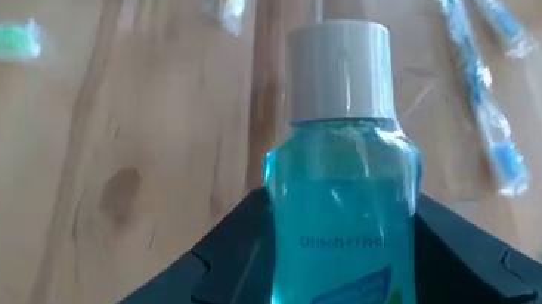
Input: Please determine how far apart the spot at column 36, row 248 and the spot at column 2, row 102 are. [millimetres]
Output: Roughly 85 millimetres.
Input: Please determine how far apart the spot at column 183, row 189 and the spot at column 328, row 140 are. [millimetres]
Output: Roughly 184 millimetres.
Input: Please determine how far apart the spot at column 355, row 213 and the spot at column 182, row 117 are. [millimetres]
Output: Roughly 210 millimetres.
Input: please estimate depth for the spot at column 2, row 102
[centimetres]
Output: Roughly 26.2 centimetres.
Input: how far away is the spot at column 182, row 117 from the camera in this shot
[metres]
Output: Roughly 0.283 metres.
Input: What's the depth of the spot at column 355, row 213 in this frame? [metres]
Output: Roughly 0.086 metres.
